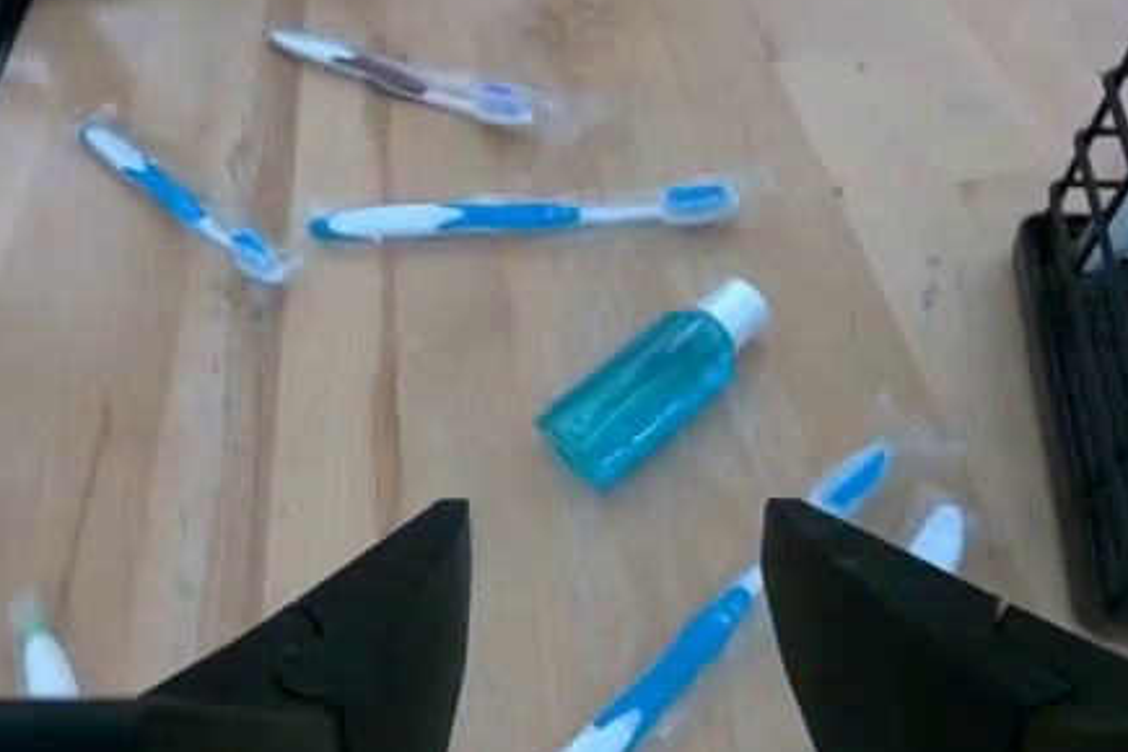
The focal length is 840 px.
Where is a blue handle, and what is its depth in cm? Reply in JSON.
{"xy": [649, 696], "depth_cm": 23.7}
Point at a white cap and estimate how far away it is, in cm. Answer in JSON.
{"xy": [735, 304], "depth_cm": 29.3}
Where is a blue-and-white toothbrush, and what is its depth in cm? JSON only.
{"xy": [696, 203], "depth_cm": 33.3}
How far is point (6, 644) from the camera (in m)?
0.28
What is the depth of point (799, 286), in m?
0.32
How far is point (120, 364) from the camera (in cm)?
34.1
